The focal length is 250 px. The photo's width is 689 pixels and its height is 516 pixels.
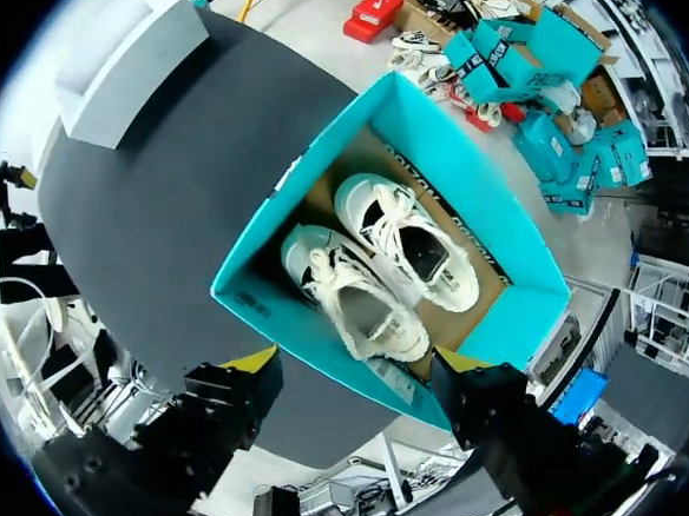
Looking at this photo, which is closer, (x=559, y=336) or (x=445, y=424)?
(x=445, y=424)

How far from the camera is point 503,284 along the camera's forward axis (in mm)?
401

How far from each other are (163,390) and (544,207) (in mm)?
1987

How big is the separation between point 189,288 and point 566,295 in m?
0.61

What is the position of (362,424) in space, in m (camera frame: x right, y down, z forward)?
(0.034, 0.351, 0.436)

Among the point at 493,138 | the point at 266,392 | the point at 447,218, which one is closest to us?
the point at 266,392

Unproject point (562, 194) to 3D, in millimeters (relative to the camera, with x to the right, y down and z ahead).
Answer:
(1303, -397, 1031)

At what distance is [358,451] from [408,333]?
1586mm

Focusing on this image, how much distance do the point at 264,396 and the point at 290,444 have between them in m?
0.51

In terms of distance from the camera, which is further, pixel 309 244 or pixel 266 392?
pixel 309 244

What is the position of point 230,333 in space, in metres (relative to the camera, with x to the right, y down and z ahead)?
(-0.196, 0.128, 0.379)

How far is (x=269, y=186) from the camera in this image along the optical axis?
0.35 m

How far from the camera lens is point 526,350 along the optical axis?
0.28m

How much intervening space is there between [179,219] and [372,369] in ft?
1.23

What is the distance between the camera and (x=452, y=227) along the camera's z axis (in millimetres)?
377

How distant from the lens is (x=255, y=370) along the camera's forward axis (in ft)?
0.28

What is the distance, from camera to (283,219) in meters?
0.32

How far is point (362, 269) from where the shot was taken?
31.6 centimetres

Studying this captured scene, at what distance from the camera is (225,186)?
0.34 meters

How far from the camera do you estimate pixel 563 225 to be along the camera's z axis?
1236 mm

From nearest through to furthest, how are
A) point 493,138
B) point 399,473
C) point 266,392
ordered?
point 266,392, point 399,473, point 493,138

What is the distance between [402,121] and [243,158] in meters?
0.24
